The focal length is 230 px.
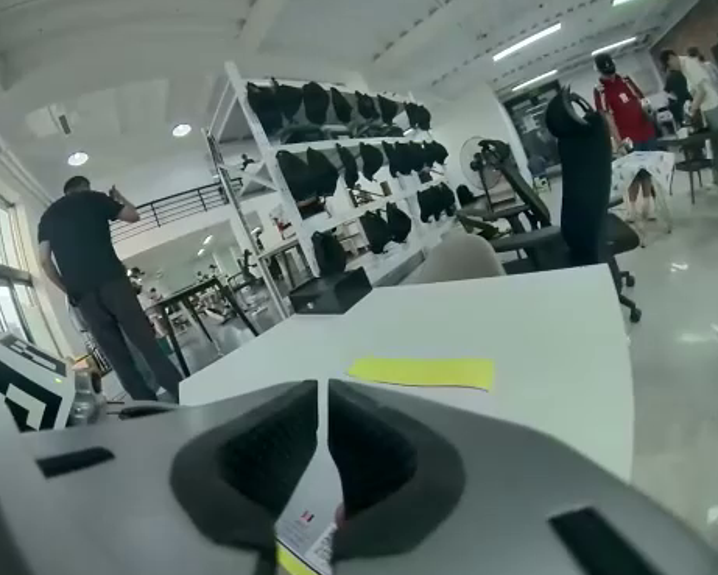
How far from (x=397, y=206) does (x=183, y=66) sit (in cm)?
202.5

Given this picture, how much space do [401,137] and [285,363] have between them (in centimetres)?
184.7

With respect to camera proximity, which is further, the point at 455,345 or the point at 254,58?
the point at 254,58

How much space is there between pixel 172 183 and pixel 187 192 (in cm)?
46.2

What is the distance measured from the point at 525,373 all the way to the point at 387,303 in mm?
363

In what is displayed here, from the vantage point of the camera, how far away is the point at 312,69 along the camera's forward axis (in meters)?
1.831

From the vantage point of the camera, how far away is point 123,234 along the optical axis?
3.534 metres

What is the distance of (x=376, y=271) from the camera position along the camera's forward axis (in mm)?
1328

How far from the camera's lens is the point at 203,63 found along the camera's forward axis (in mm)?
1123

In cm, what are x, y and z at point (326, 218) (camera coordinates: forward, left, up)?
(108.7, 15.3, 32.9)

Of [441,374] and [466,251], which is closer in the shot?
[441,374]

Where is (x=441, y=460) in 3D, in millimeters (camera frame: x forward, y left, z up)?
(61, -26, -51)

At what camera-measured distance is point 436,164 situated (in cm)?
199.9

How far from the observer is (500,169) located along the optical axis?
1064mm

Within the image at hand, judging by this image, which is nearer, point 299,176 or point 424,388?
point 424,388

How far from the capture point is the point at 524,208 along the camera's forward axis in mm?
1047

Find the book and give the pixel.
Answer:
(313, 518)

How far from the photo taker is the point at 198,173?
4.750 m

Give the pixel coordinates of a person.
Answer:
(98, 279)
